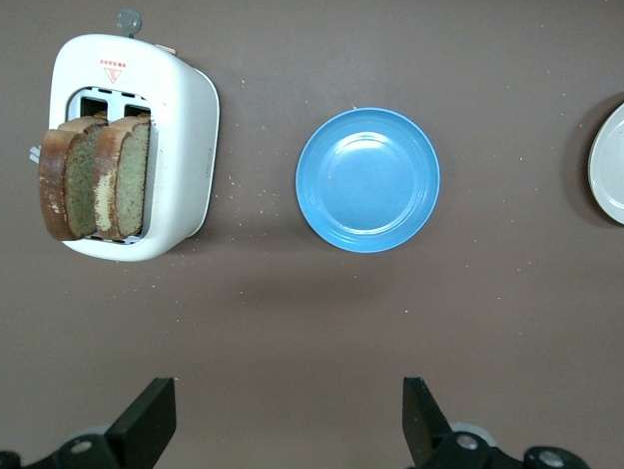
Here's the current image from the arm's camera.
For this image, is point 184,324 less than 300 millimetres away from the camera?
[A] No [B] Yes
A
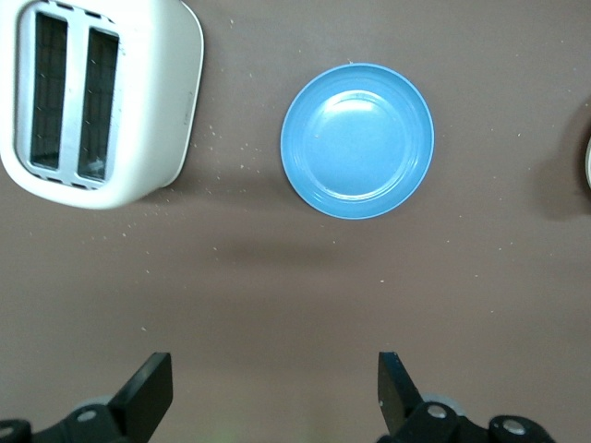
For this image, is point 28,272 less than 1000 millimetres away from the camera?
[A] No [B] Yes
B
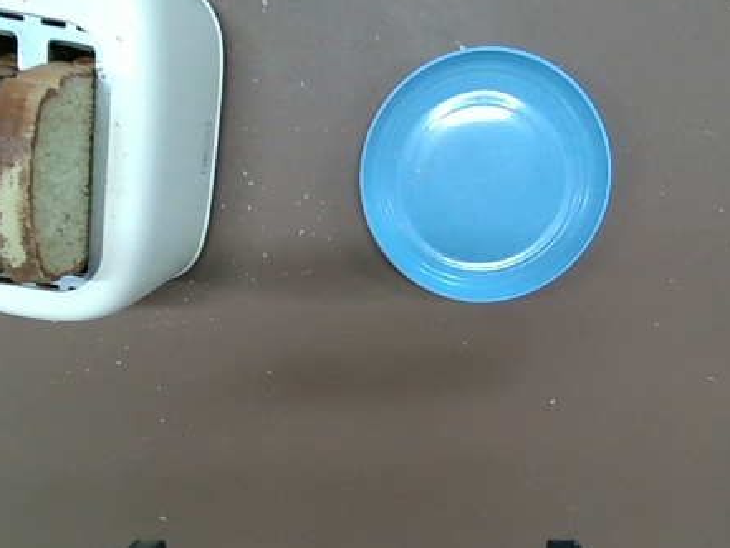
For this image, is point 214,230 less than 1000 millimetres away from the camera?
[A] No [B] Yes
B
